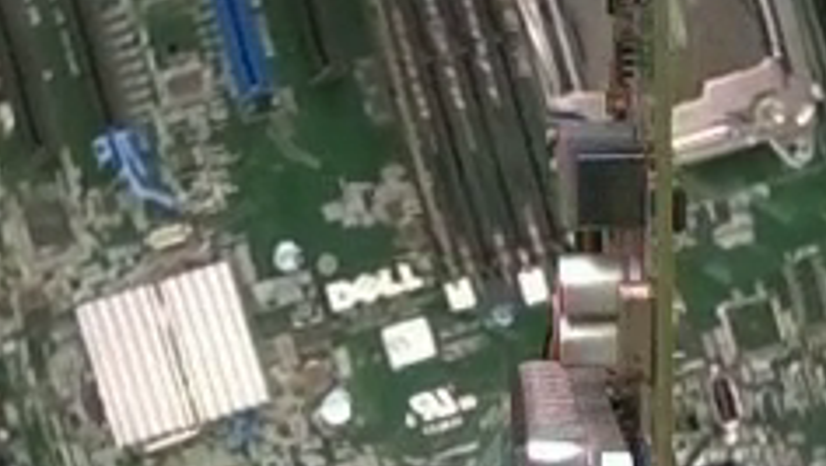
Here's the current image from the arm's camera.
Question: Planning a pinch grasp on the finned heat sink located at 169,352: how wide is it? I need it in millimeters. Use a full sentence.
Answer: The finned heat sink located at 169,352 is roughly 44 millimeters across.

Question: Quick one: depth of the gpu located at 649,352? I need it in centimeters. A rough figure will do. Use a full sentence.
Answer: The depth of the gpu located at 649,352 is 14 centimeters.

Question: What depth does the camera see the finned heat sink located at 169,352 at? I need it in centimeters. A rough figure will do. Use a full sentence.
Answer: The z-distance from the camera to the finned heat sink located at 169,352 is 38 centimeters.

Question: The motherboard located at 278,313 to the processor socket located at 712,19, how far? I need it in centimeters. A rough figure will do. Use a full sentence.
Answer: In the real scene, the motherboard located at 278,313 and the processor socket located at 712,19 are separated by 15 centimeters, point to point.

